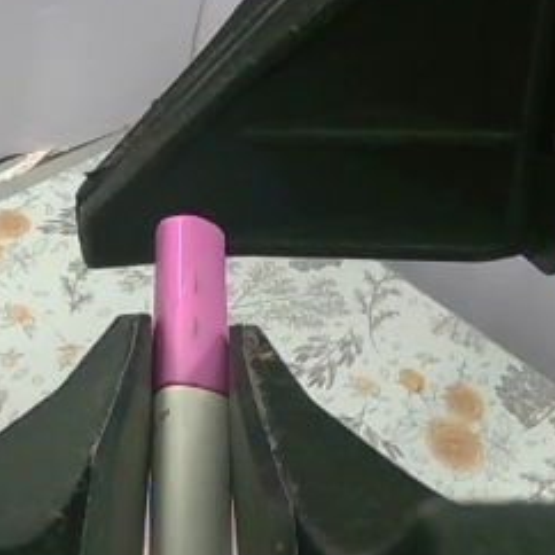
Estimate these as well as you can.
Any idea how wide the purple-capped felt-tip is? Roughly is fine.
A gripper closing on the purple-capped felt-tip needs an opening of about 1cm.
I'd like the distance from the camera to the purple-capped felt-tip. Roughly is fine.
From where the picture was taken, the purple-capped felt-tip is about 14cm away.
